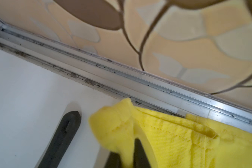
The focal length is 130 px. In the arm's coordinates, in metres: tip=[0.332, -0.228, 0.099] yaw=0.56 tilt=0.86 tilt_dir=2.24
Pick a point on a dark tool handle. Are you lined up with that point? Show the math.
Dark tool handle: pixel (58, 147)
Going straight down, the gripper lands at: (125, 147)
Gap right in the image: about -0.099 m
Gap up in the image: about -0.007 m
Image right, in the arm's axes = (cos(yaw), sin(yaw)) = (cos(0.56), sin(0.56)) = (0.847, 0.531)
Image up, in the arm's axes = (-sin(yaw), cos(yaw)) = (-0.531, 0.847)
Move = gap right * image right + gap up * image up = -0.099 * (0.847, 0.531) + (-0.007) * (-0.531, 0.847) = (-0.080, -0.058) m
Goal = tip + move = (0.332, -0.228) + (-0.080, -0.058) = (0.252, -0.286) m
Length of the move = sqrt((-0.080)^2 + (-0.058)^2) = 0.099 m
Lined up (within 0.02 m)? 0.099 >= 0.02, so no
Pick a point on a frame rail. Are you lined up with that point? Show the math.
Frame rail: pixel (137, 77)
Going straight down, the gripper lands at: (125, 147)
Gap right in the image: about 0.008 m
Gap up in the image: about 0.103 m
Image right, in the arm's axes = (cos(yaw), sin(yaw)) = (cos(0.56), sin(0.56)) = (0.847, 0.531)
Image up, in the arm's axes = (-sin(yaw), cos(yaw)) = (-0.531, 0.847)
Move = gap right * image right + gap up * image up = 0.008 * (0.847, 0.531) + 0.103 * (-0.531, 0.847) = (-0.048, 0.091) m
Goal = tip + move = (0.332, -0.228) + (-0.048, 0.091) = (0.284, -0.137) m
Length of the move = sqrt((-0.048)^2 + 0.091^2) = 0.103 m
Lined up (within 0.02 m)? 0.103 >= 0.02, so no
